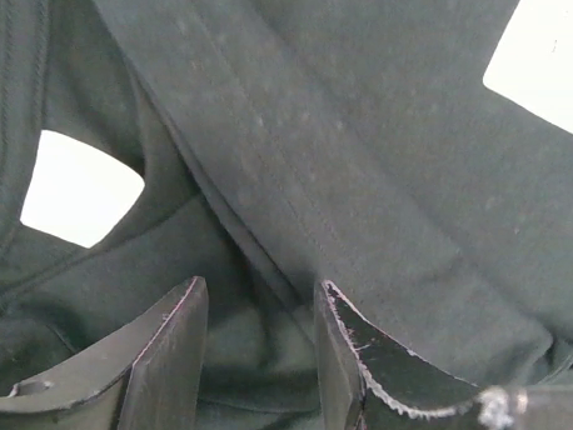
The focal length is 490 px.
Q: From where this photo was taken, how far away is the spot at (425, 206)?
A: Around 17.1 cm
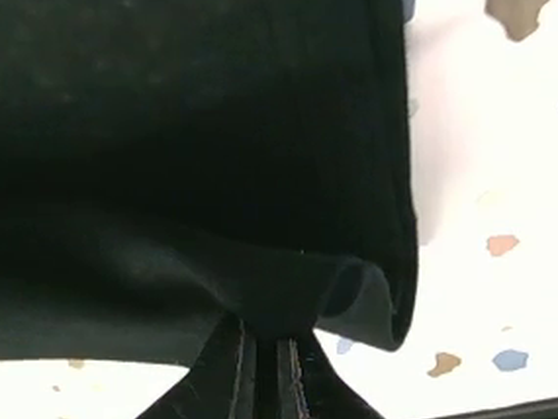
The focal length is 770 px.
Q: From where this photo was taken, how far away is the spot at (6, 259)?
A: Around 21.1 cm
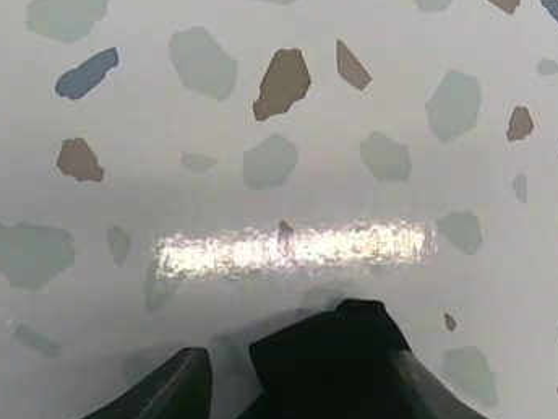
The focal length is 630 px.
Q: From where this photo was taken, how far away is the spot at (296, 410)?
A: Around 14.9 cm
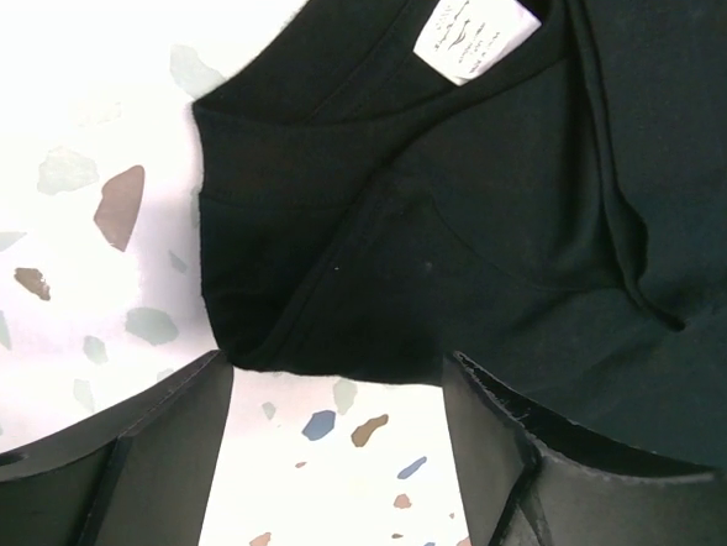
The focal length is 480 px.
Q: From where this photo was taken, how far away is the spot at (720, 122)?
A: Around 19.0 cm
